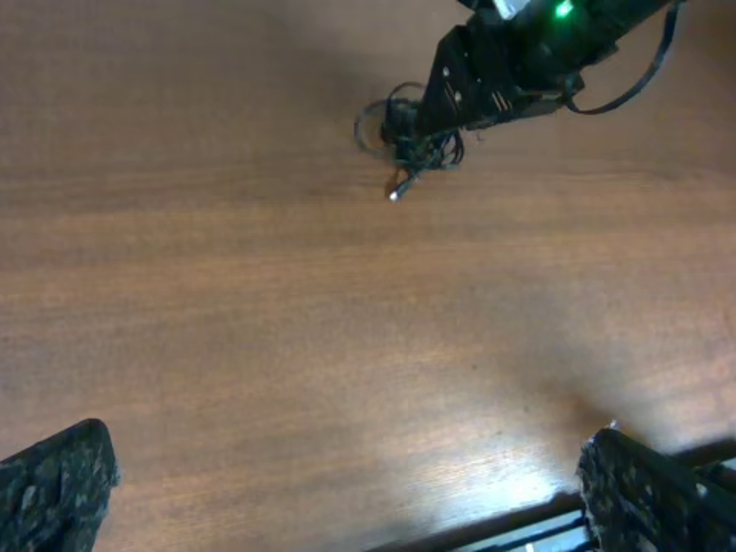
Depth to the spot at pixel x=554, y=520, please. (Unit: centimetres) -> It's 43.4 cm away.
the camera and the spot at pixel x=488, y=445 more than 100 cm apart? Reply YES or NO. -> NO
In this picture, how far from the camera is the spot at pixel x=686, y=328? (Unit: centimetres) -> I'd say 56.7 cm.
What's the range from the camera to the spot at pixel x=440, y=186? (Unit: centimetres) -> It's roughly 52.0 cm from the lens.
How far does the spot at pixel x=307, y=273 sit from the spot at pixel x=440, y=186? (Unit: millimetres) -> roughly 174 mm
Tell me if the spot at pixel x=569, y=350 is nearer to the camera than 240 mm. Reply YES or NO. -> NO
